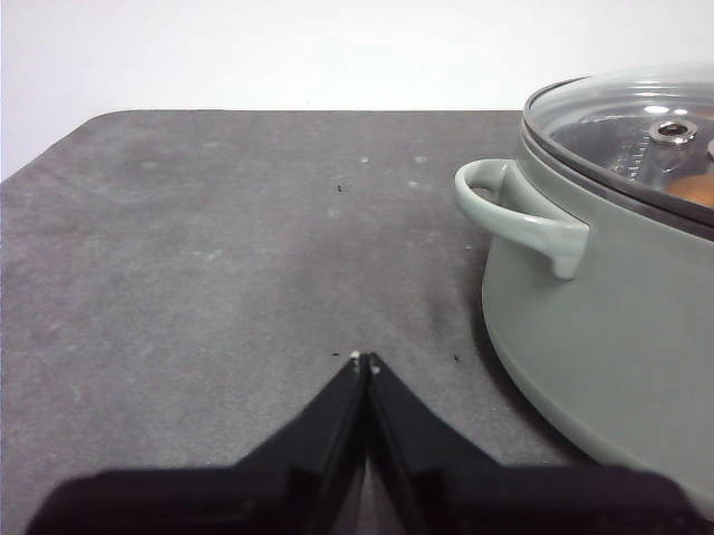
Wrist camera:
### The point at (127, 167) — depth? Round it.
0.55 metres

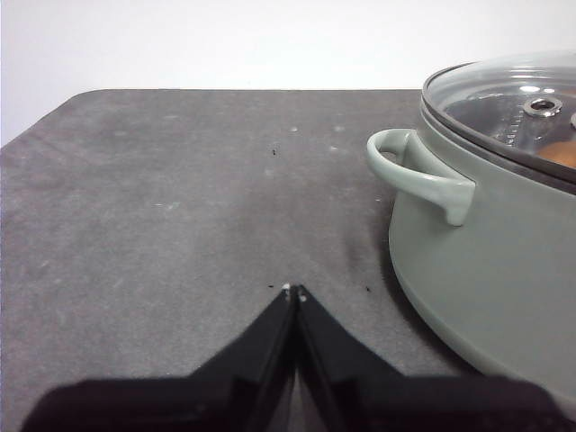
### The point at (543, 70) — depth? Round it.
0.31 metres

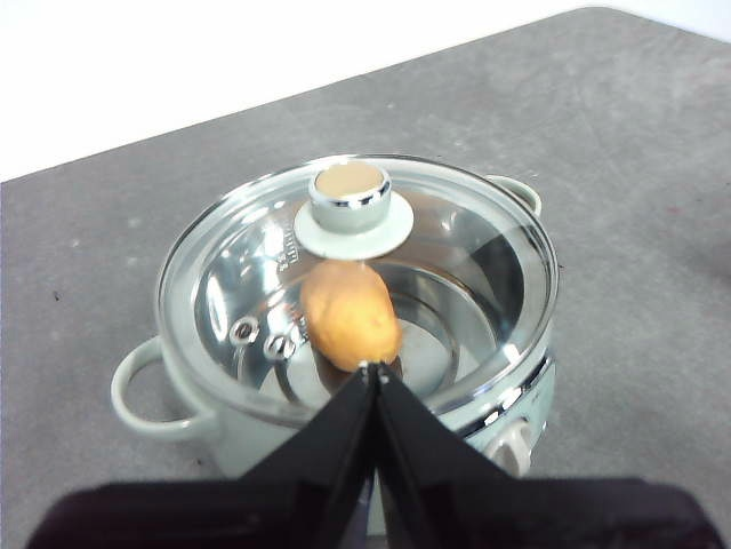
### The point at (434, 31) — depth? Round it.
0.89 metres

